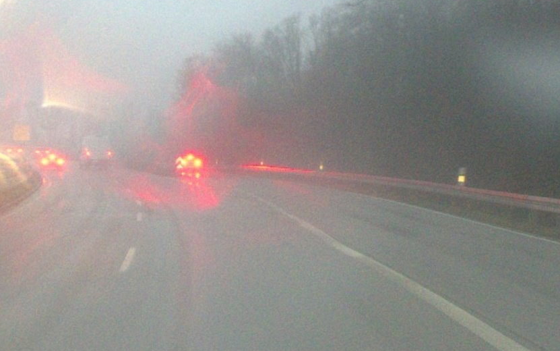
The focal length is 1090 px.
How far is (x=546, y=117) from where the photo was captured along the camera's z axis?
3478 cm

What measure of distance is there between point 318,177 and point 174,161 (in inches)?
606

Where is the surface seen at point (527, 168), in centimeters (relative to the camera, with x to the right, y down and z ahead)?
(860, -23, 3789)

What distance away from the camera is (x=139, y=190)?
73.5 meters

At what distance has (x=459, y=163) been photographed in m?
33.9

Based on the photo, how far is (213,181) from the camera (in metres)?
74.0

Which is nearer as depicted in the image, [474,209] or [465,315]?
[465,315]

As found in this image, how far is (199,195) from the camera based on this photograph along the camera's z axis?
73900mm

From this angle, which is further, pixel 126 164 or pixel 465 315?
pixel 126 164

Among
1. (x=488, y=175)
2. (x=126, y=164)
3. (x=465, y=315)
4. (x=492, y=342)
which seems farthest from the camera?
(x=126, y=164)

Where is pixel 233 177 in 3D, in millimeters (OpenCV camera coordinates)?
(-3177, 143, 74168)

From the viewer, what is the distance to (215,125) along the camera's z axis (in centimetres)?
7397

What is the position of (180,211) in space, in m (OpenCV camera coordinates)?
(-6.79, 2.33, 73.81)

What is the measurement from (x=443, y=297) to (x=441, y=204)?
2197 centimetres

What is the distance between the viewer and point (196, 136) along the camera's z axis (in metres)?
73.9

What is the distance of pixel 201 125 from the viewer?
7389 cm

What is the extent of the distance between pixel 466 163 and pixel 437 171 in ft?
3.02

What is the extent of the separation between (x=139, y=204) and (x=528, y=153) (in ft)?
131

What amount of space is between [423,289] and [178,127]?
6125cm

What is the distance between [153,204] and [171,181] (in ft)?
6.30

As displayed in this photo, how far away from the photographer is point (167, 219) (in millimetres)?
73590

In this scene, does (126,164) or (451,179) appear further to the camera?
(126,164)

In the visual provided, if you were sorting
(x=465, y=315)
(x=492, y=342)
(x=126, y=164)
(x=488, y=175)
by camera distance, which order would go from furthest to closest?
(x=126, y=164) → (x=488, y=175) → (x=465, y=315) → (x=492, y=342)
